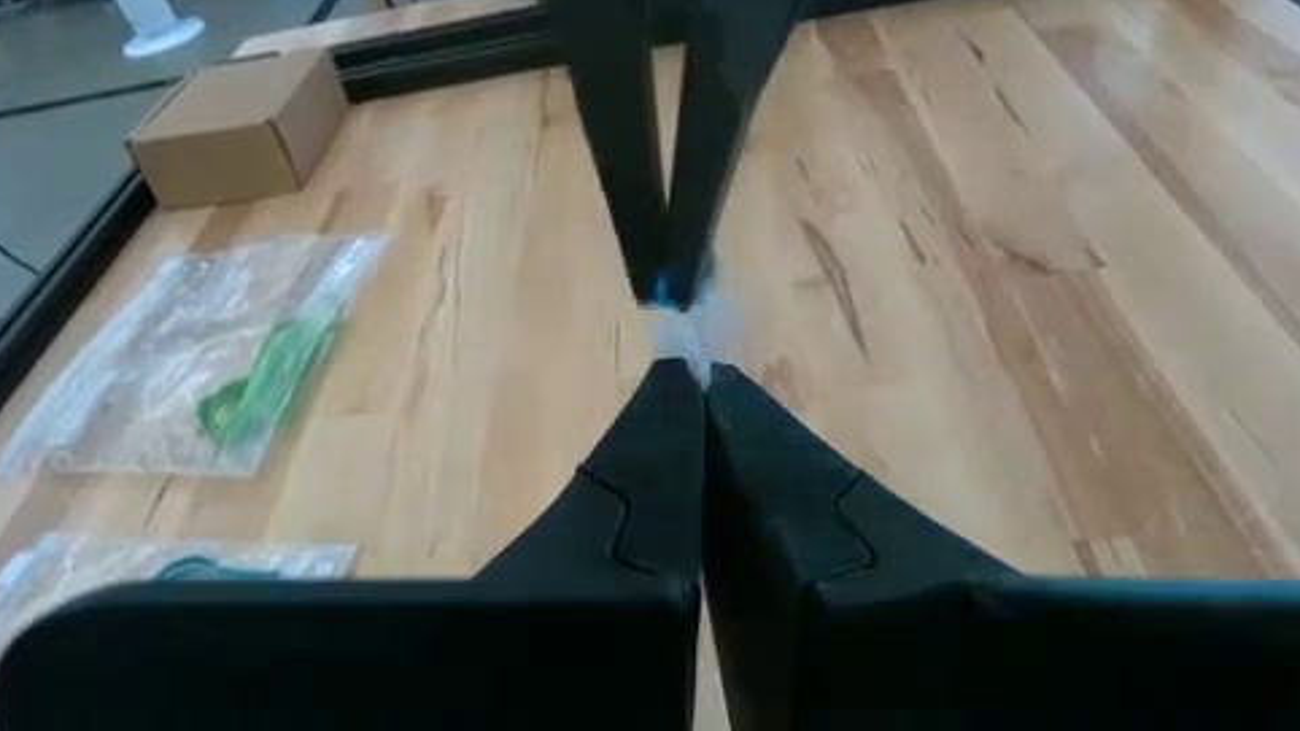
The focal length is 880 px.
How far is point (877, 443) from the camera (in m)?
0.321
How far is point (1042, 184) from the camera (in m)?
0.420
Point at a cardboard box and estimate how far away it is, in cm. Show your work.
Position in the image: (227, 147)
Endpoints: (131, 151), (346, 110)
Span in the image = √((346 − 131)² + (151 − 110)²) = 219 px
True span ≈ 13.9 cm
Depth = focal length × true span / span in the image = 880 × 13.9 / 219 = 55.9 cm
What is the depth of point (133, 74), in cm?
297.5
